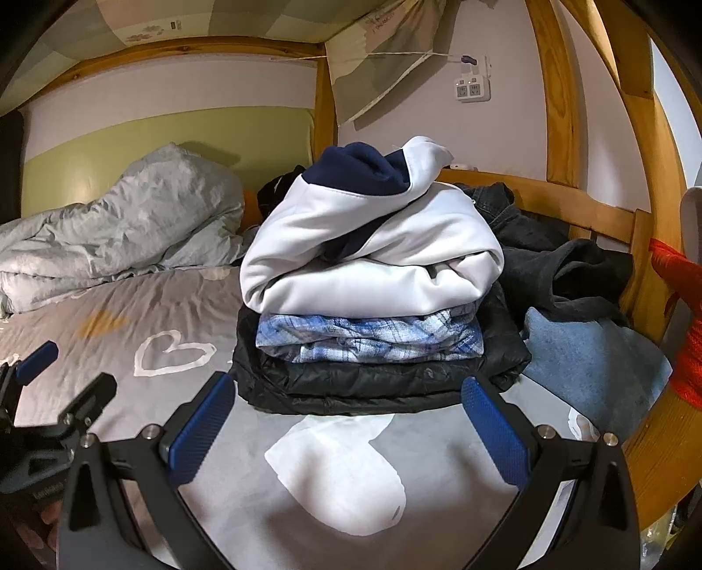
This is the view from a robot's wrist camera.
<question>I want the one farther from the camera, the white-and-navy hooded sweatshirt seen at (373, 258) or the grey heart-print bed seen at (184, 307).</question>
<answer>the grey heart-print bed</answer>
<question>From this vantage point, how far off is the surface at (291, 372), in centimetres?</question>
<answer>about 21.6 cm</answer>
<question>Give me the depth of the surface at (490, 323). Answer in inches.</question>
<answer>about 9.3 in</answer>
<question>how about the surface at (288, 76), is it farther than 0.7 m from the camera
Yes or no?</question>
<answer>yes</answer>
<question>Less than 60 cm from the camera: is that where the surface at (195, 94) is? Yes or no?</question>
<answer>no</answer>
